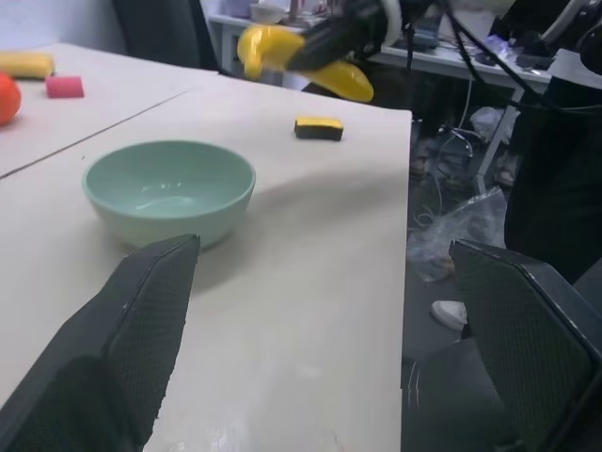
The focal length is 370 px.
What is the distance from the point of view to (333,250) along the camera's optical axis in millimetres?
322

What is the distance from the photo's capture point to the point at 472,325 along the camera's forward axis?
91 mm

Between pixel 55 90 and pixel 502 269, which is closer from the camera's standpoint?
pixel 502 269

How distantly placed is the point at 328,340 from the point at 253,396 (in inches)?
2.44

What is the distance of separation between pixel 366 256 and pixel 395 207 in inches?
3.96

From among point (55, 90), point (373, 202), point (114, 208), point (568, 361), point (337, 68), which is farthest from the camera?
point (55, 90)

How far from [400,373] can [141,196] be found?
0.243 m

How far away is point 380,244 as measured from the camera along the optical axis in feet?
1.108

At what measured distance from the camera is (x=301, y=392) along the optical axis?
0.699 feet

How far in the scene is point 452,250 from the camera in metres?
0.105

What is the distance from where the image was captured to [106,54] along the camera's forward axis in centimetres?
81.0

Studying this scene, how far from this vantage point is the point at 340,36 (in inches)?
11.36

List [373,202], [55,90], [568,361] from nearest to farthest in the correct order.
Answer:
[568,361] < [373,202] < [55,90]

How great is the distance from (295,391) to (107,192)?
0.209 meters

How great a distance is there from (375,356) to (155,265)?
0.197 metres

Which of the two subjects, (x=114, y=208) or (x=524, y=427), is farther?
(x=114, y=208)

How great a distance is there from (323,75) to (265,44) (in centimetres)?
6.4

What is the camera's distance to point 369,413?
208 millimetres

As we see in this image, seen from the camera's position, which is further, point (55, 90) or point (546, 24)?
point (55, 90)

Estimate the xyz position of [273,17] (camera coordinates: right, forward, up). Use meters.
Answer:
(-0.103, 1.392, 0.794)

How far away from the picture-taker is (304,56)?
286 mm

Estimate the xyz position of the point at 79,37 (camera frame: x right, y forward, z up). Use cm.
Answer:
(-48.9, 81.2, 42.1)

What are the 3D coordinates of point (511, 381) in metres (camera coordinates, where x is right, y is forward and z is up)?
(0.042, 0.073, -0.031)
